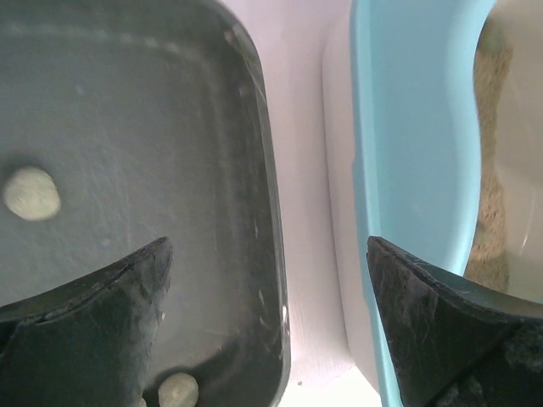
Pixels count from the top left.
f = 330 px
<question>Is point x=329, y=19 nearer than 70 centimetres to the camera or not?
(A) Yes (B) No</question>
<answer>A</answer>
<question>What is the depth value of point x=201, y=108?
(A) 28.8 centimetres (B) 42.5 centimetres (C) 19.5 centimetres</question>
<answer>A</answer>
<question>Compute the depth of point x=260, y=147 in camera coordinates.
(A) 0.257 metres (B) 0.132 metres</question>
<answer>A</answer>
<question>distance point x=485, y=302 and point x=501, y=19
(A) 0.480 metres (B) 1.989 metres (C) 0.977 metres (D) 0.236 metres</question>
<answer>A</answer>
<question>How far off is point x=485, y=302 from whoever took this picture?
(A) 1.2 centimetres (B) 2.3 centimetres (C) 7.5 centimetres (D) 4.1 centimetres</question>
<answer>C</answer>
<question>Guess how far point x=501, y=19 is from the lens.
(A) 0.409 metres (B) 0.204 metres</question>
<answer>A</answer>
